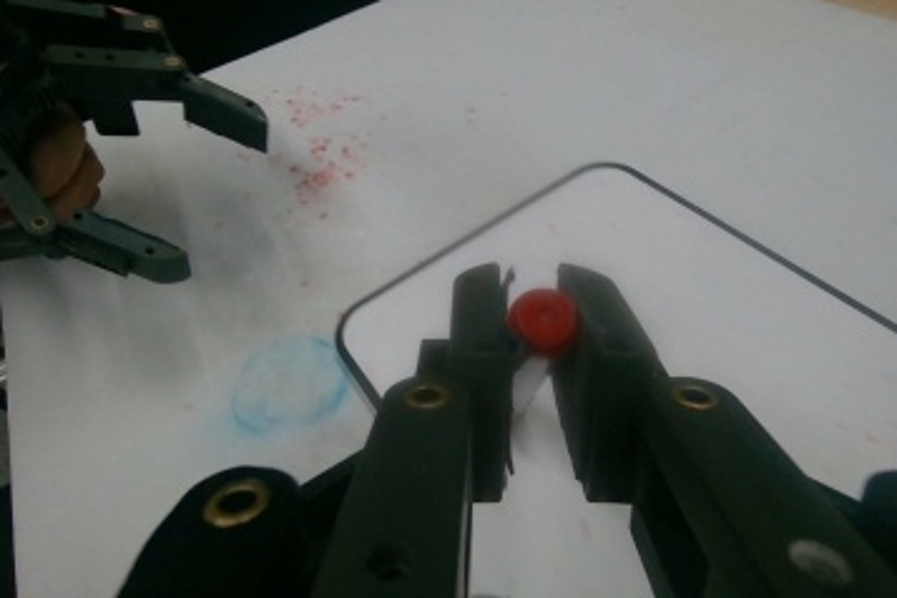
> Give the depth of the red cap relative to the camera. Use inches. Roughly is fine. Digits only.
4
